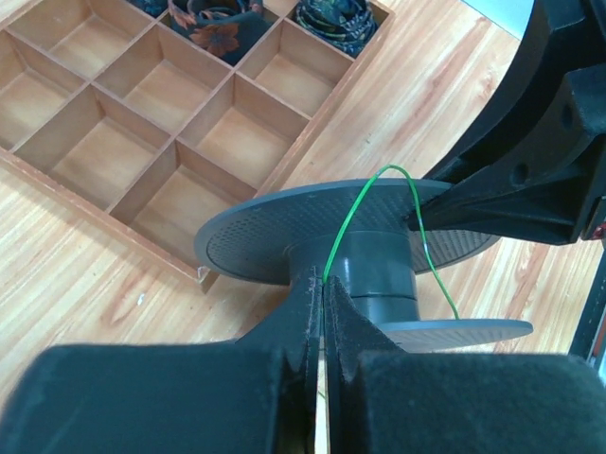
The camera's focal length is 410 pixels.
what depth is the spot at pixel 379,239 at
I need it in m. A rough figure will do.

approx. 0.21 meters

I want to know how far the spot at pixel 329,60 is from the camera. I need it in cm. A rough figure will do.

approx. 41 centimeters

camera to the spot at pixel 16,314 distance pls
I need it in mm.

approx. 321 millimeters

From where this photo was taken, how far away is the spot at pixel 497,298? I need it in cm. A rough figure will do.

approx. 39 centimeters

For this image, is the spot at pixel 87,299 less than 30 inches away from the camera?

yes

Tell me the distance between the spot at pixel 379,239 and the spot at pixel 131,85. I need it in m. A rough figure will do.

approx. 0.30 meters

